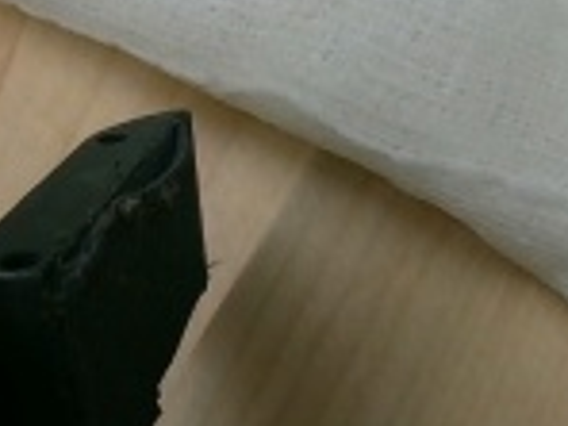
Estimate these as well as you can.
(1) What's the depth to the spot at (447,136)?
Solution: 10.8 cm
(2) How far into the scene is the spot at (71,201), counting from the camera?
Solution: 8.0 cm
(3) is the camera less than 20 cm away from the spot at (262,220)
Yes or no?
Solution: yes
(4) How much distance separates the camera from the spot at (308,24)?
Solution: 11.7 cm
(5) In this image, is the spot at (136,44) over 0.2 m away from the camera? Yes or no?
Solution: no
